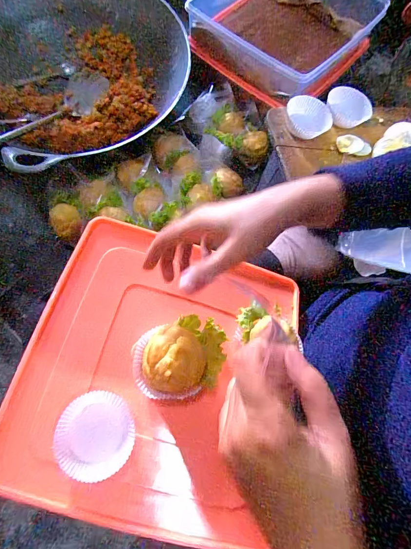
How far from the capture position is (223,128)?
1.919 feet

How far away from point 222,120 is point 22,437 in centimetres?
57.8

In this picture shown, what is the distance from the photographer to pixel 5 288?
0.495 m

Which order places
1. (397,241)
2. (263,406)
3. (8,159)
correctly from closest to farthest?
(263,406), (397,241), (8,159)

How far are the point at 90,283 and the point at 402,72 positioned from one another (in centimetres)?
82.4

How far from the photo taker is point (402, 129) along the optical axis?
46.7 centimetres

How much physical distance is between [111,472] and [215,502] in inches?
4.25

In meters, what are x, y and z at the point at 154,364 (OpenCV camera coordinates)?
(-0.050, 0.085, 0.301)

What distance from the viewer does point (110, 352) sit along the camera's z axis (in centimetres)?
35.3

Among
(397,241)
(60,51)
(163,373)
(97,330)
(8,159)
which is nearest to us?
(163,373)

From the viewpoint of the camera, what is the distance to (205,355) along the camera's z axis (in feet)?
1.067

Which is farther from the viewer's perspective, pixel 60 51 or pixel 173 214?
pixel 60 51

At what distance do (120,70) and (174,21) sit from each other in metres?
0.149

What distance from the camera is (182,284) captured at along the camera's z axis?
0.869ft

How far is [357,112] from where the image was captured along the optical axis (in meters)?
0.463

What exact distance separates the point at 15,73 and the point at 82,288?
1.699ft

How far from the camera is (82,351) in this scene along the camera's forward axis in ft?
1.141

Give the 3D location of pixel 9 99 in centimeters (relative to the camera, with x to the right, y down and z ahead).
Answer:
(-37.3, -33.4, 53.5)

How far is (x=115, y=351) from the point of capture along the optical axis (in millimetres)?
355

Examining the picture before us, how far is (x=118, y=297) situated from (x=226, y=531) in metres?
0.254

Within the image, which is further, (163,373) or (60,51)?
(60,51)

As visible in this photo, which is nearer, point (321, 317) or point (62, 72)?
point (321, 317)

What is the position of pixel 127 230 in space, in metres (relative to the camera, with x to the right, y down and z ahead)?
(-0.101, -0.057, 0.382)
